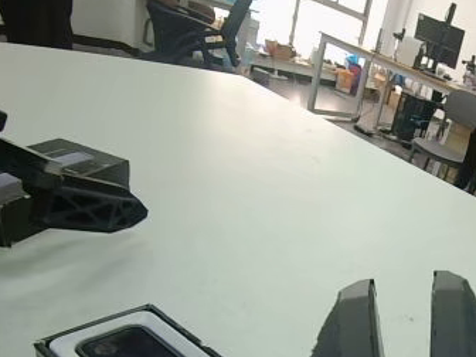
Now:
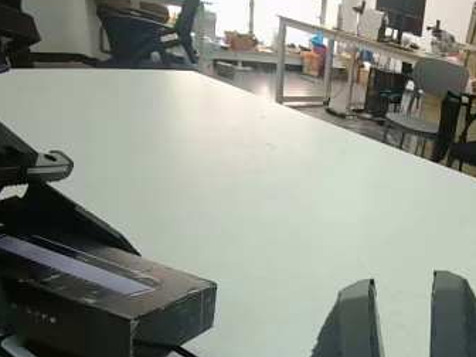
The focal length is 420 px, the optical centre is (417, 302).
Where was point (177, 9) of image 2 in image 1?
[225, 13]
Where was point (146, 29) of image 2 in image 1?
[192, 27]
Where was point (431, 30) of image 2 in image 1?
[465, 64]
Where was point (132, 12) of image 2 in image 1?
[180, 9]
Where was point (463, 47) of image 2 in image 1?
out of view
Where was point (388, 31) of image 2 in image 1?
[424, 60]
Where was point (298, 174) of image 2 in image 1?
[343, 192]
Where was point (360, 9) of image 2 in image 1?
[400, 35]
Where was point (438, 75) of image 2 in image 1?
[470, 108]
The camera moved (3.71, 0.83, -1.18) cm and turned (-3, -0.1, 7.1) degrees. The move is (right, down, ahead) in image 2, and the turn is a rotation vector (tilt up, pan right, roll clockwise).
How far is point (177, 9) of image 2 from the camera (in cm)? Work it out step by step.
Match in image 1: (225, 13)
Lens distortion: small
Without the rotation = (225, 13) rotated by (3, 0.1, -7.1) degrees = (182, 7)
Disparity in x = 182 - 177 = 5 px, too small to triangulate
Depth by eye ~ 258.3 cm
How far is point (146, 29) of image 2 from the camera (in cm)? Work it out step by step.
Match in image 1: (192, 27)
Lens distortion: small
Without the rotation = (192, 27) rotated by (3, 0.1, -7.1) degrees = (150, 26)
Disparity in x = 150 - 146 = 4 px, too small to triangulate
Depth by eye ~ 226.5 cm
